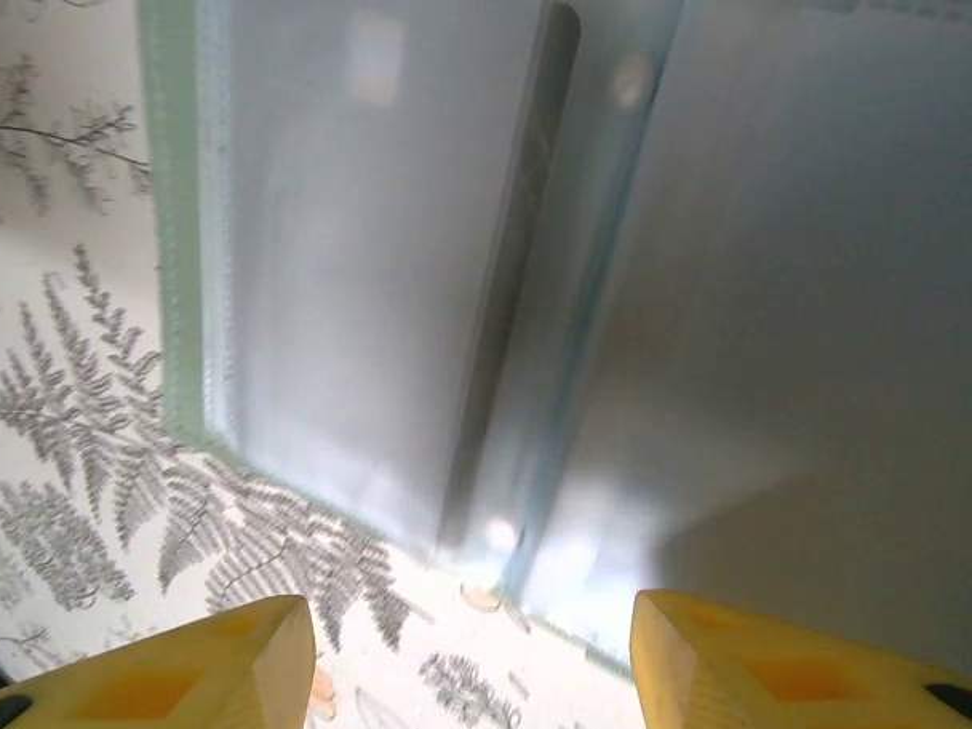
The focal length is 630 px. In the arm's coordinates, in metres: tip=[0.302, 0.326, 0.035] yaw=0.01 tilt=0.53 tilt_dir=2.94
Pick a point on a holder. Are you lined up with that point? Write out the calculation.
Holder: at (175, 240)
Where the gripper would land: (530, 549)
Error right in the image ≈ -0.075 m
Error up in the image ≈ 0.052 m
Image right, in the arm's axes = (cos(yaw), sin(yaw)) = (cos(0.01), sin(0.01)) = (1.000, 0.010)
Image up, in the arm's axes = (-sin(yaw), cos(yaw)) = (-0.010, 1.000)
Move = error right × image right + error up × image up = -0.075 × (1.000, 0.010) + 0.052 × (-0.010, 1.000) = (-0.076, 0.051) m
Goal = tip + move = (0.302, 0.326) + (-0.076, 0.051) = (0.226, 0.377) m
Length of the move = √((-0.076)² + 0.051²) = 0.092 m
Lined up (within 0.02 m)? 0.092 ≥ 0.02, so no
